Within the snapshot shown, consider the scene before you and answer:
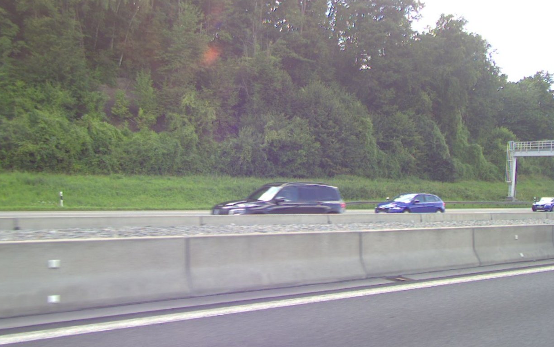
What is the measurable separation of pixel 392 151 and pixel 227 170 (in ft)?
99.1

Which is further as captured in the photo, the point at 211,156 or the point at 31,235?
the point at 211,156

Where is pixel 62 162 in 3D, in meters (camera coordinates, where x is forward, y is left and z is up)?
(38.76, 19.21, 0.96)

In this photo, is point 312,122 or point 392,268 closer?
point 392,268

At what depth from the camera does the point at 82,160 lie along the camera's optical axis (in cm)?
4041

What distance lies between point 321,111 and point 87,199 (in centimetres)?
3655

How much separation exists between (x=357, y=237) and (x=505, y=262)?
4233 mm

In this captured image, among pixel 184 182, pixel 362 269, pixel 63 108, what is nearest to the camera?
pixel 362 269

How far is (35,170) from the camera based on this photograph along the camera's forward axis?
1445 inches

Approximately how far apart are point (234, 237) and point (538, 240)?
915 centimetres

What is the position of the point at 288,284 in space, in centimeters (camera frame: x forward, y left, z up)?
(730, -19, -174)

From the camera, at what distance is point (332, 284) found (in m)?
7.42

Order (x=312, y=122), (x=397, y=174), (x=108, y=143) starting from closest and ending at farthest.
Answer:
(x=108, y=143) < (x=312, y=122) < (x=397, y=174)

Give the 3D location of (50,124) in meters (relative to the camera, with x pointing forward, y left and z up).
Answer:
(38.78, 20.26, 4.25)

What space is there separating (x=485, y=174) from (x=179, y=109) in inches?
2182

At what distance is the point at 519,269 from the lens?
9.39m

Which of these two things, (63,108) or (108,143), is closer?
(108,143)

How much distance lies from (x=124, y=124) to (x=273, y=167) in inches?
686

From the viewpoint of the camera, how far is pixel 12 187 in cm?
2922

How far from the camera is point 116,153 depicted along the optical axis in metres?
42.7

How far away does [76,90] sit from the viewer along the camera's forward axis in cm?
4579

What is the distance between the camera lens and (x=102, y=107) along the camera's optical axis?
165 feet

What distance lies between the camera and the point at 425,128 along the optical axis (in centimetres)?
7379
